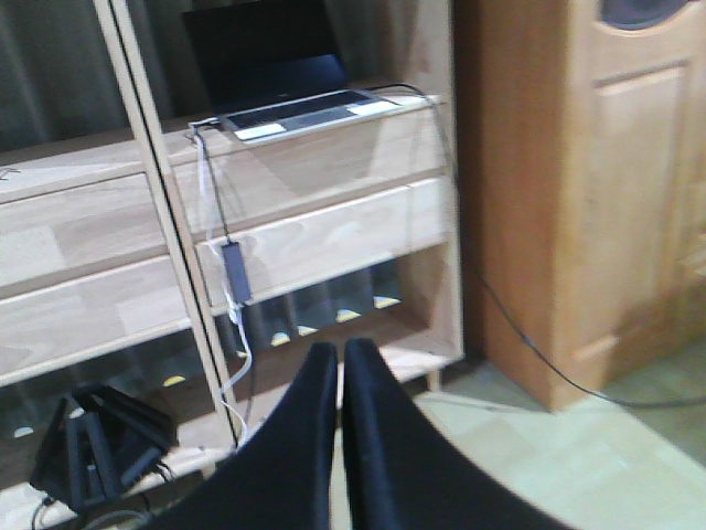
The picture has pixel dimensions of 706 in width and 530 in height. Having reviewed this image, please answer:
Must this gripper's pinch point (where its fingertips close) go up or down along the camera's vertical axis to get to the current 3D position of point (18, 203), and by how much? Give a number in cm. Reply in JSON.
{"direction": "up", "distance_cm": 9.0}

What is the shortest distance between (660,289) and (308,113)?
0.97 m

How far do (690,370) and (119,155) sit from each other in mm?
1441

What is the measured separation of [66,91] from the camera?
3.793ft

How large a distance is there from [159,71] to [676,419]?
1.41m

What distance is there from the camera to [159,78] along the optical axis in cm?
120.3

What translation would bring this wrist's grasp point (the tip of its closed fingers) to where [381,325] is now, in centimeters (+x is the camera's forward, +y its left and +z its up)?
(143.4, -11.5, -20.7)

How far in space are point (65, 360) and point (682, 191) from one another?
133.8cm

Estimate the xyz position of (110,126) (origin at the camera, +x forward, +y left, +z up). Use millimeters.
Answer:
(1207, 503, 253)

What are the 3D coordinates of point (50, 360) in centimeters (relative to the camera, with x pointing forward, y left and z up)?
(98.1, 51.5, -21.0)

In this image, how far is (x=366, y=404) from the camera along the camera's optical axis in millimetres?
89

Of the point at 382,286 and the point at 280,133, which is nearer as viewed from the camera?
the point at 280,133

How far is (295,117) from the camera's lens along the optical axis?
1.01 m

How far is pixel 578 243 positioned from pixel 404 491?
1200mm

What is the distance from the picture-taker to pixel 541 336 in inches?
50.82

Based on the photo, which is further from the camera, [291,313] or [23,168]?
[291,313]

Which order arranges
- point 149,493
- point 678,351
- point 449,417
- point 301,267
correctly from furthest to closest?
1. point 678,351
2. point 449,417
3. point 149,493
4. point 301,267

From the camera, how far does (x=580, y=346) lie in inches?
51.02

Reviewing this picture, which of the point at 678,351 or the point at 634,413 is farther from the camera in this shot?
the point at 678,351

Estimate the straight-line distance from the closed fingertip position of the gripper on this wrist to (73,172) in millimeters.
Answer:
906

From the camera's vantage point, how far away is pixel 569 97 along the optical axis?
1.00 m

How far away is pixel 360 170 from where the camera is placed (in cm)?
108.4

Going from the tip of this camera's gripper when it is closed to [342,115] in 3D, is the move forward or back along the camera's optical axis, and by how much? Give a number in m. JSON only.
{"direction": "forward", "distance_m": 0.876}

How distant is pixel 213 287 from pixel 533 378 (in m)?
0.83

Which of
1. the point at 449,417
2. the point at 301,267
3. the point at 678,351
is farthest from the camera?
the point at 678,351

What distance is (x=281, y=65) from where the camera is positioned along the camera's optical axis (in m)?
1.14

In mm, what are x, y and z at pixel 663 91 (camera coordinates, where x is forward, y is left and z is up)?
(1105, -646, 302)
